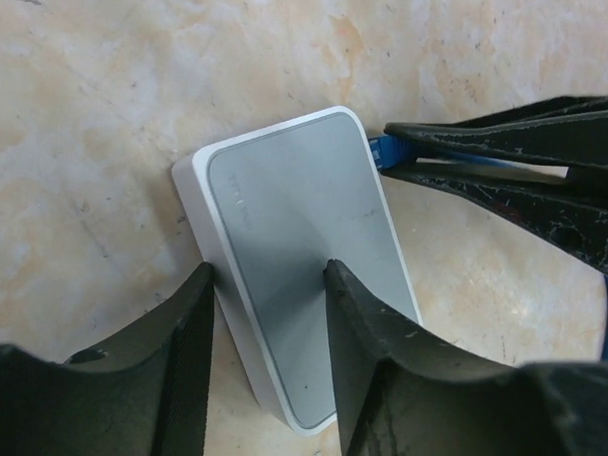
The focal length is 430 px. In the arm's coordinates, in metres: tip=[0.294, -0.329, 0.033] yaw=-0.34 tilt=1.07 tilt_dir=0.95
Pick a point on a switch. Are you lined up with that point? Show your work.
Switch: pixel (293, 197)
Going straight down, the gripper lands at: (274, 272)
Error right in the picture ~ 0.004 m
Error up in the picture ~ 0.026 m
Picture right, in the arm's axes = (cos(yaw), sin(yaw)) = (cos(-0.34), sin(-0.34)) = (0.943, -0.333)
Picture up, in the arm's axes = (-sin(yaw), cos(yaw)) = (0.333, 0.943)
Move = error right * picture right + error up * picture up = 0.004 * (0.943, -0.333) + 0.026 * (0.333, 0.943) = (0.012, 0.023) m
Target = tip + move = (0.294, -0.329) + (0.012, 0.023) = (0.306, -0.306) m
Distance to move = sqrt(0.012**2 + 0.023**2) = 0.026 m
Lined up (within 0.02 m)? 0.026 >= 0.02, so no
